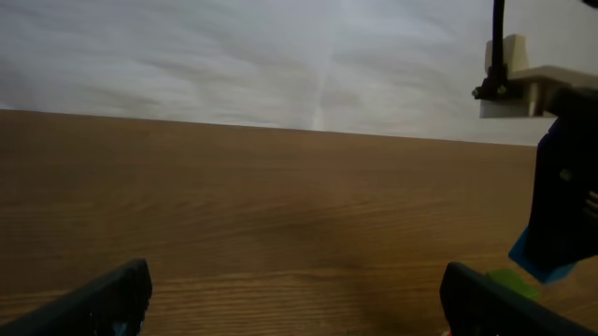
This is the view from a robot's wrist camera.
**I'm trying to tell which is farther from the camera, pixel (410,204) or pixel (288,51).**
pixel (288,51)

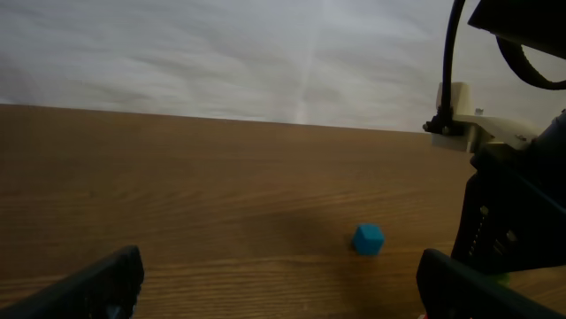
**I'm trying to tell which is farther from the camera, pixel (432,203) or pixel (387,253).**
pixel (432,203)

